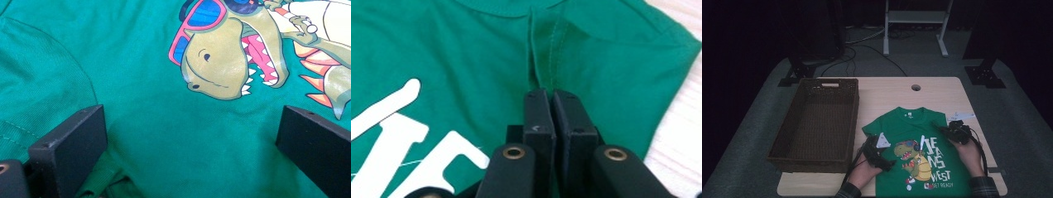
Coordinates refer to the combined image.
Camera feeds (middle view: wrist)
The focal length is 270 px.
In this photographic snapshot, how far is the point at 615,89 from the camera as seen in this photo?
0.436 ft

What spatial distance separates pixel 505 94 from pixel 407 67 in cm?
5.3

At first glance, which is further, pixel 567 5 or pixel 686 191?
pixel 567 5

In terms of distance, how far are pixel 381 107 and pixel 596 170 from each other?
11.4cm

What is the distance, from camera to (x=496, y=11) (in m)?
0.160

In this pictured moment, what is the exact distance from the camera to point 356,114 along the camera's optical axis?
132 mm

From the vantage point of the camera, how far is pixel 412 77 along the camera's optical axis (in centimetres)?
13.8

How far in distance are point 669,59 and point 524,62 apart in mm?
81

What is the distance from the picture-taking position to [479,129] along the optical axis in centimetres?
12.1

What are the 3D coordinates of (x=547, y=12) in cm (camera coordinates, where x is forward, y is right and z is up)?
(16.2, 1.3, 5.3)

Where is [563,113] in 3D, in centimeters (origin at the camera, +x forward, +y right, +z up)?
(8.6, 1.2, -0.5)

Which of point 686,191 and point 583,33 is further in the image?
point 583,33

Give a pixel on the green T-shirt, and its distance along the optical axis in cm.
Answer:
(466, 55), 14.2 cm

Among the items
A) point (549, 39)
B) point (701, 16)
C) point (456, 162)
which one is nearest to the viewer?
point (456, 162)

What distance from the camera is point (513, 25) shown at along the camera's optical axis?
0.517 ft

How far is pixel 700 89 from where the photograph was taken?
0.492 feet

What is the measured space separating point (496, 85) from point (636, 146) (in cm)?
6.9

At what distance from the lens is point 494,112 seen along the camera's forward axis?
120 millimetres
